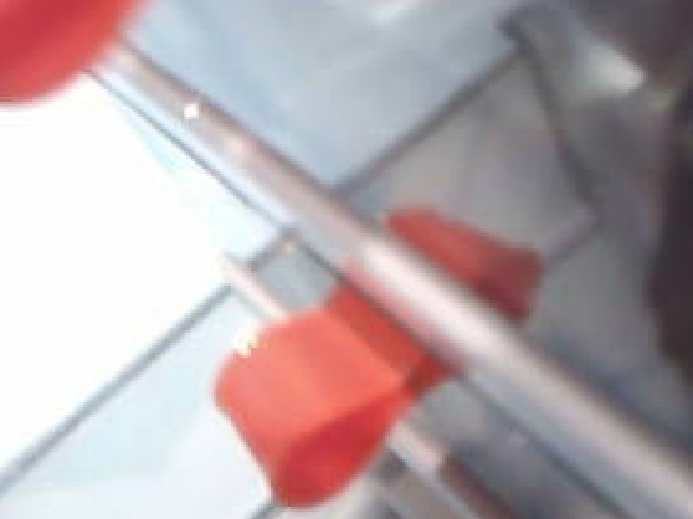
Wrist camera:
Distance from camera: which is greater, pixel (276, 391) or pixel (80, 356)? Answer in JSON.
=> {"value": "pixel (80, 356)"}
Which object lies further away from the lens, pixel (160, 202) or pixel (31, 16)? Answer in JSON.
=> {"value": "pixel (160, 202)"}
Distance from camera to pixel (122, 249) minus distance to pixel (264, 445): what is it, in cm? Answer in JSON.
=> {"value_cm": 32.1}
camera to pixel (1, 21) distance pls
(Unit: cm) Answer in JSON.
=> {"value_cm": 7.1}
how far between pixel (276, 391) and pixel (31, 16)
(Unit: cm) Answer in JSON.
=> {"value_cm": 4.9}
